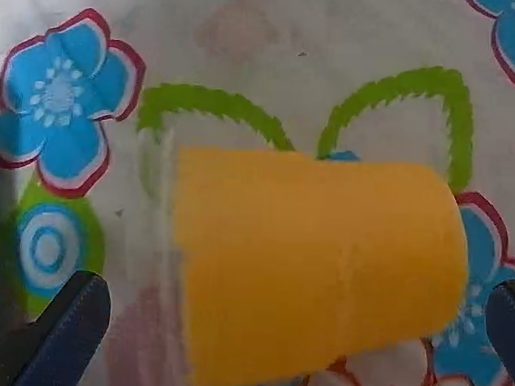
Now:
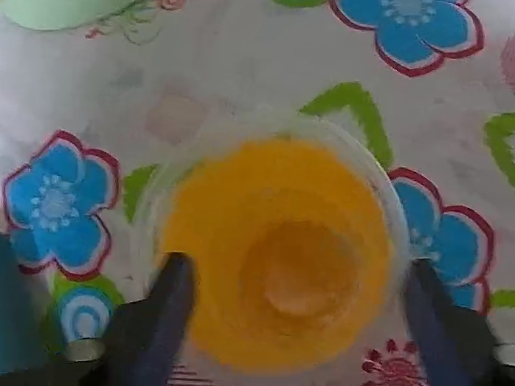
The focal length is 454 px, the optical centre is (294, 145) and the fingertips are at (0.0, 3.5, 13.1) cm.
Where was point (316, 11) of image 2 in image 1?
out of view
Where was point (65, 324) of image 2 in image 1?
[24, 240]
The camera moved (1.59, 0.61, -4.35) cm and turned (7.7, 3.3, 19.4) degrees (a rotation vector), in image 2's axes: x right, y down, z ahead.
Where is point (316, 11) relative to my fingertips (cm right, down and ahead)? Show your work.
In image 1: out of view, so can't triangulate
Estimated depth: about 24.8 cm
Right of the camera: about 1.2 cm
Down from the camera: about -7.5 cm
From the fingertips = (right, down, depth) - fingertips = (1.2, -7.5, 24.8) - (0.0, 3.5, 13.1) = (1.2, -11.0, 11.7) cm
Between the fingers? no
